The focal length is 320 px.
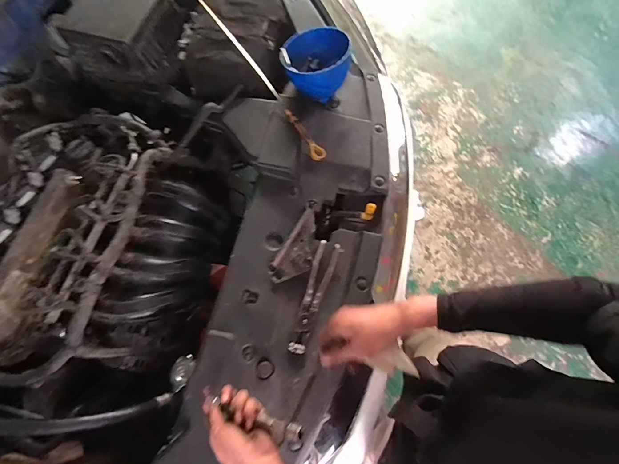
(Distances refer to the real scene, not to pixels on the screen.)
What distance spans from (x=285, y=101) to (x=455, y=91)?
1.571 metres

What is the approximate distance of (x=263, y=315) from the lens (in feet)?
1.871

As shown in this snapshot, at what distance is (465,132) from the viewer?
5.768ft

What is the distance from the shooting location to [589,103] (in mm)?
1919

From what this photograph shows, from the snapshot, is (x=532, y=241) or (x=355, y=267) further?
(x=532, y=241)

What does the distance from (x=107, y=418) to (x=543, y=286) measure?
69.3cm

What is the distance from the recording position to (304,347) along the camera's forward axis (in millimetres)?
560

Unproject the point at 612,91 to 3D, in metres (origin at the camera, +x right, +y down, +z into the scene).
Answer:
(1.892, -0.876, 1.973)

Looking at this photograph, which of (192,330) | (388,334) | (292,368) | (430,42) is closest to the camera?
(388,334)

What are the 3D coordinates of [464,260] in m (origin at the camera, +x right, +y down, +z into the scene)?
(0.735, 0.134, 1.495)

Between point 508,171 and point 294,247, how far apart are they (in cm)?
157.4

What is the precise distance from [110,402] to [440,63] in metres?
2.250

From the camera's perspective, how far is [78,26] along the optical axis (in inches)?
28.38

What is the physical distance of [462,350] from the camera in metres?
0.549

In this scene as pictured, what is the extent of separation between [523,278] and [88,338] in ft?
5.482

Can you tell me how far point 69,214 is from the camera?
0.652m

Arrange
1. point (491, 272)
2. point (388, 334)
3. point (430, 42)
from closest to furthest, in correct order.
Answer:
1. point (388, 334)
2. point (491, 272)
3. point (430, 42)

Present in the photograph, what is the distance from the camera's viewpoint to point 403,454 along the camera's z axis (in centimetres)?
46.9

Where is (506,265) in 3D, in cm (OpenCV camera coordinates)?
(93.2, 15.9, 149.7)

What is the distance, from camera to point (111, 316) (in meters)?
0.591

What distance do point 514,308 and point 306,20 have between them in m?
0.807

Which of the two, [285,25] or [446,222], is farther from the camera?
[446,222]

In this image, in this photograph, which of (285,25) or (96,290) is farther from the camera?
(285,25)
